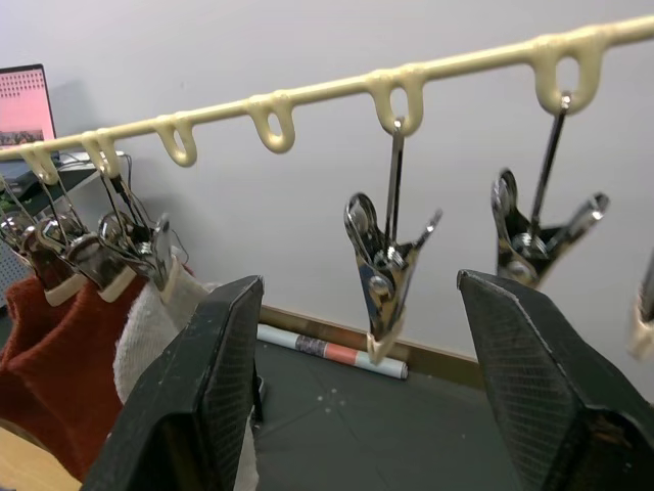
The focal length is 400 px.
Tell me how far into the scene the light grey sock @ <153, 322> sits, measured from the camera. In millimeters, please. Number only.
179
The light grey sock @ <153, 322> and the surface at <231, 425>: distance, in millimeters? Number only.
122
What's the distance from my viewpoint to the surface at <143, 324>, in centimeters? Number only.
17.5
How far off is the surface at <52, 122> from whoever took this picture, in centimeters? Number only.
106.6
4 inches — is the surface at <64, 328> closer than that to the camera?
no
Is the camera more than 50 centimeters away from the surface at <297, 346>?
yes
